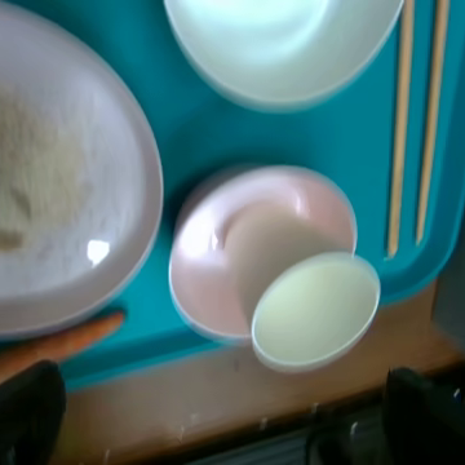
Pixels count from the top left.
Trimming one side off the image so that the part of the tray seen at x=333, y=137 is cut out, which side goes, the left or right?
right
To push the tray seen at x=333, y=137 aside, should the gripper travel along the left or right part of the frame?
right
